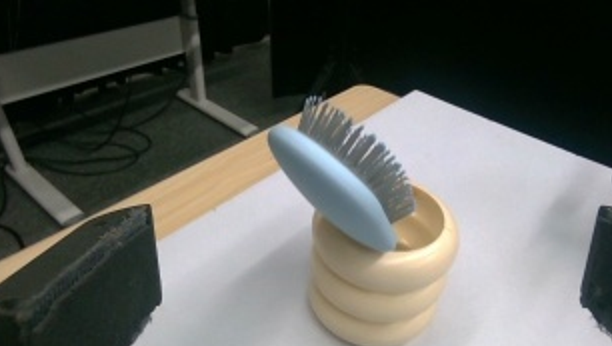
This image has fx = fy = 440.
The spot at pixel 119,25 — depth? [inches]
65.4 inches
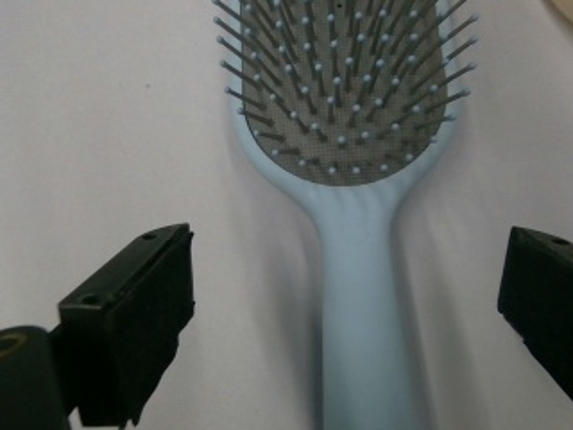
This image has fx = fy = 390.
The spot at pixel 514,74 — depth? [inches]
5.1 inches
